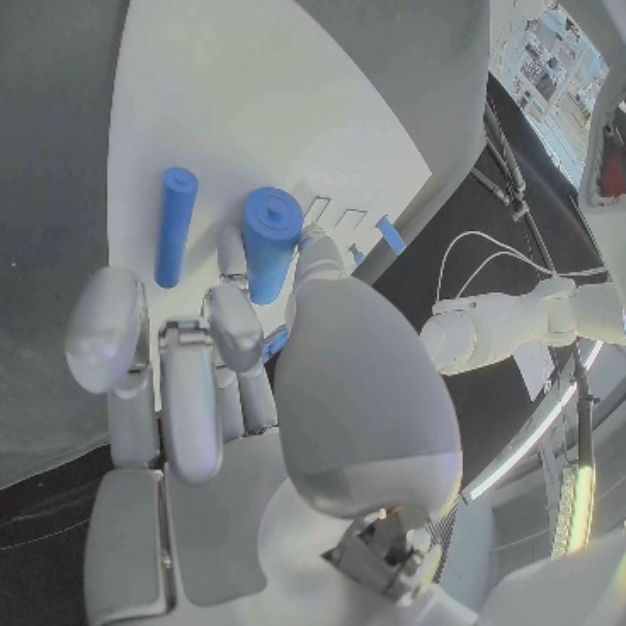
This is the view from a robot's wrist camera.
How far is the thinner blue peg at pixel (174, 223) located from the white board at pixel (276, 79)?
A. 4.3 cm
B. 6.2 cm
B. 6.2 cm

how far is it the spot at (254, 167) to the spot at (322, 67)
A. 5.0 cm
B. 7.4 cm
A. 5.0 cm

Tell me the distance from the viewpoint to the white board at pixel (276, 79).
A. 7.1 cm
B. 10.1 cm
A. 7.1 cm

depth of the spot at (477, 409)
A. 134.3 cm
B. 91.0 cm
B. 91.0 cm

Less than 5.7 cm from the camera: is that where the thinner blue peg at pixel (174, 223) is?
A. No
B. Yes
A. No

From the camera's point of view, is the spot at (254, 167) more than 5 cm away?
A. No
B. Yes
B. Yes

Roughly how far is the spot at (337, 99) from the spot at (477, 409) in the actual scene?
A. 65.4 cm
B. 120.0 cm
B. 120.0 cm

Estimate depth: the spot at (364, 169).
A. 7.7 cm
B. 16.8 cm
C. 1.6 cm
D. 3.5 cm
B. 16.8 cm

